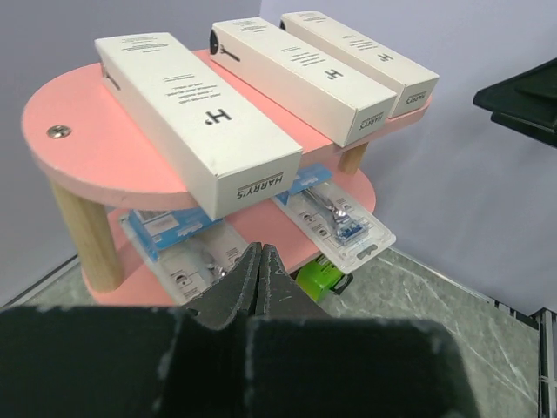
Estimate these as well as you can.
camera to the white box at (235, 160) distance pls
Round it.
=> ~7 inches
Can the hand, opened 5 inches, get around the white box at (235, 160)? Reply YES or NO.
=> YES
